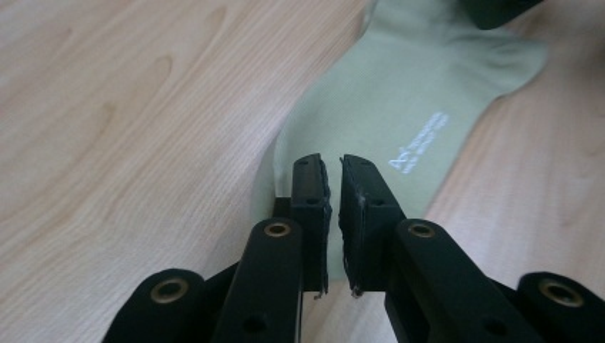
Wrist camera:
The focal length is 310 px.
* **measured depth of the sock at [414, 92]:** 6.7 inches.
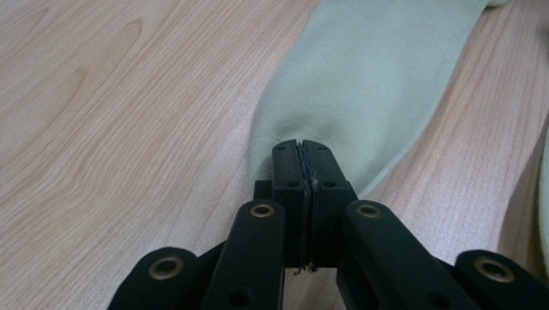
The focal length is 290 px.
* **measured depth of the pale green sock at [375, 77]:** 4.6 inches.
